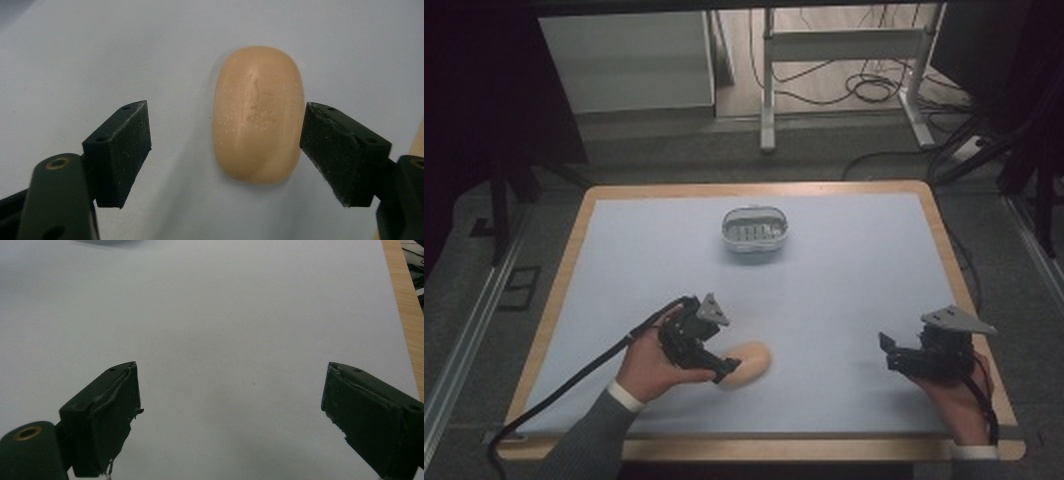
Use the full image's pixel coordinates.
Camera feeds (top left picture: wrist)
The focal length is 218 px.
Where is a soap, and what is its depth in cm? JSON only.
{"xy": [258, 114], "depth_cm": 13.3}
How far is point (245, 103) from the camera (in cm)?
13.5
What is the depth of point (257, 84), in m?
0.137
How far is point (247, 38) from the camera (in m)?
0.173
